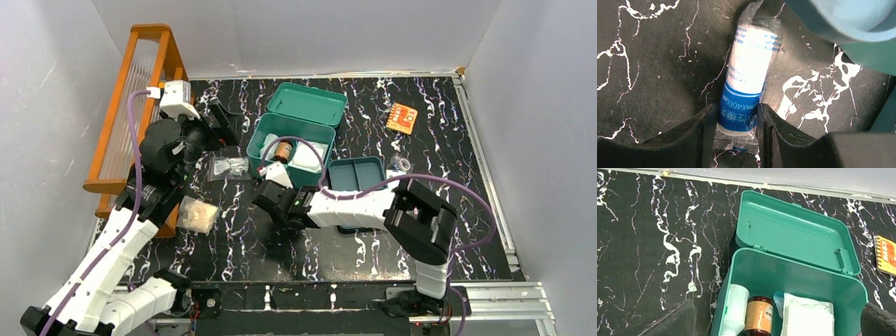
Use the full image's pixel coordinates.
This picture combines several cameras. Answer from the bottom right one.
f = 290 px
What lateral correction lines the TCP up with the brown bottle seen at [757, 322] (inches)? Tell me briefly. 1.3 inches left or so.
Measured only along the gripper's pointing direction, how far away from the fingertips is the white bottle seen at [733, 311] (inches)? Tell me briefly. It's 6.1 inches.
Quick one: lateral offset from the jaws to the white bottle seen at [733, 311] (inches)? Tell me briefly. Roughly 2.7 inches left.
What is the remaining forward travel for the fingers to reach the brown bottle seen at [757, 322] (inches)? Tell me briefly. Around 5.8 inches to go.
